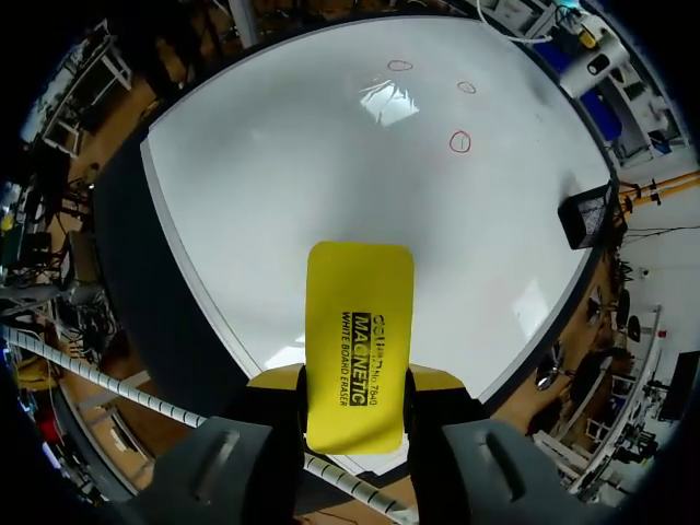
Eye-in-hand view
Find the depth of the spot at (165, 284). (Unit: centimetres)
19.5 centimetres

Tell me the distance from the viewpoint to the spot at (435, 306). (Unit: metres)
0.217 metres

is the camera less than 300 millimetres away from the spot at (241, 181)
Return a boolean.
true

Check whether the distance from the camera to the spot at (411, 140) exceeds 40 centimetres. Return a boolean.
false

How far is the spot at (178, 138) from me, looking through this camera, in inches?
7.9 inches

